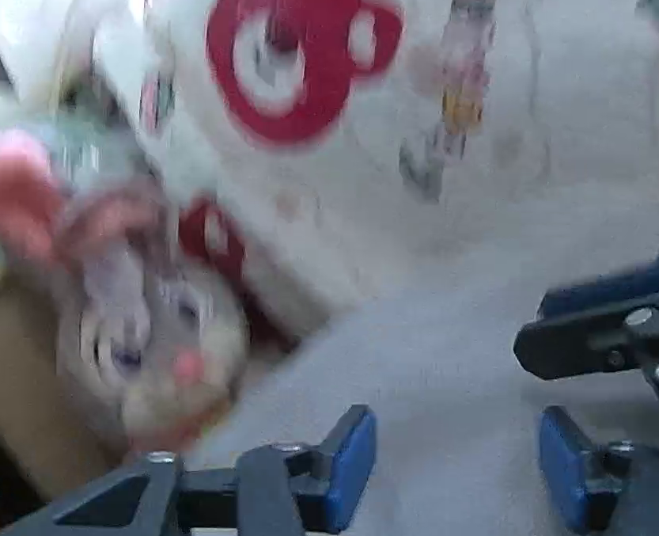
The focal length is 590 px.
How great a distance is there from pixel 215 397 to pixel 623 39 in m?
0.47

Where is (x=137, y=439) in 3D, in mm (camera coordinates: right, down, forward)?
(-189, 159, 532)

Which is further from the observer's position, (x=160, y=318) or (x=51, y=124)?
(x=51, y=124)

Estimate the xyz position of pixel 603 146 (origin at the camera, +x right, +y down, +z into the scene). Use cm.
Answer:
(20.8, -9.7, 41.8)

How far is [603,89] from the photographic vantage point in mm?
402

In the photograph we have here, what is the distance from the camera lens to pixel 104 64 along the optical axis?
745 millimetres

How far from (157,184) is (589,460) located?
64.4 cm

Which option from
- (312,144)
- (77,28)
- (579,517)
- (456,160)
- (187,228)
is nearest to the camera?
(579,517)

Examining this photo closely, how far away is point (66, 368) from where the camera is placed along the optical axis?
549 millimetres

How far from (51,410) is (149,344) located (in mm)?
179

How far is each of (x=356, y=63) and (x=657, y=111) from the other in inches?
10.66

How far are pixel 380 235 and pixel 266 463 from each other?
474mm

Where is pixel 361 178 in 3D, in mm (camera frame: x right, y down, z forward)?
(29, -84, 555)

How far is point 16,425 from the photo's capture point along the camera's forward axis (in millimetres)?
553

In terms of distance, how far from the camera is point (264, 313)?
66.1cm

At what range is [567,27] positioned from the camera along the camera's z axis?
407 mm

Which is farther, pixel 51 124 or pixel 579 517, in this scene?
pixel 51 124

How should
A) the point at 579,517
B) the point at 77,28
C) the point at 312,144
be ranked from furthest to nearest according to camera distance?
the point at 77,28
the point at 312,144
the point at 579,517

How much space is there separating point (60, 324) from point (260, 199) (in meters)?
0.25

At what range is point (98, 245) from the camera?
506 millimetres

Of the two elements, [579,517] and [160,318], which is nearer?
[579,517]

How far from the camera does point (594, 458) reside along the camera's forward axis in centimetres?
9.5

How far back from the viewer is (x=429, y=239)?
0.54 metres
